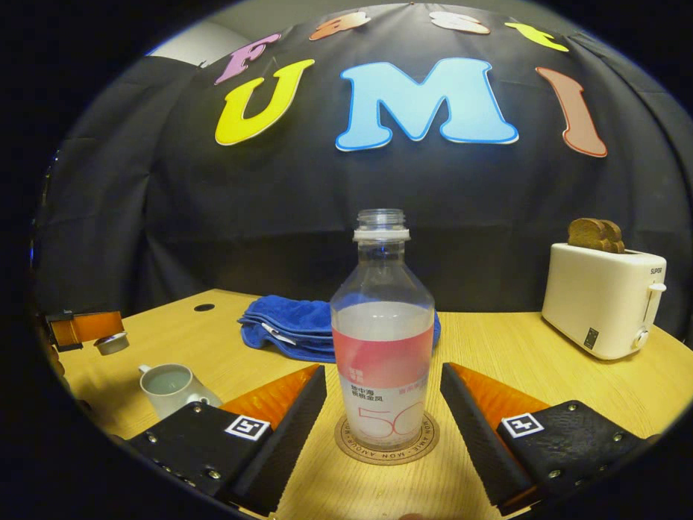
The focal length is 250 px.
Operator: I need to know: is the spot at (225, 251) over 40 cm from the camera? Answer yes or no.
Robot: yes
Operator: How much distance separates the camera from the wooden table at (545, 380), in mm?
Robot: Along the camera's viewing axis, the wooden table at (545, 380) is 168 mm out.
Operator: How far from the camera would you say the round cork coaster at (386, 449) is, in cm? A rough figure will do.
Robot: In camera coordinates, the round cork coaster at (386, 449) has a depth of 13 cm.
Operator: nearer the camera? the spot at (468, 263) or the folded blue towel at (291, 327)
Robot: In this photo, of the spot at (468, 263) and the folded blue towel at (291, 327), the one closer to the camera is the folded blue towel at (291, 327).
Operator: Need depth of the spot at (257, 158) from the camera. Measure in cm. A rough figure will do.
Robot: The distance from the camera to the spot at (257, 158) is 53 cm.
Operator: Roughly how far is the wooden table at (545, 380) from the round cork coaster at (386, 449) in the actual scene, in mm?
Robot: The vector from the wooden table at (545, 380) to the round cork coaster at (386, 449) has a length of 203 mm.
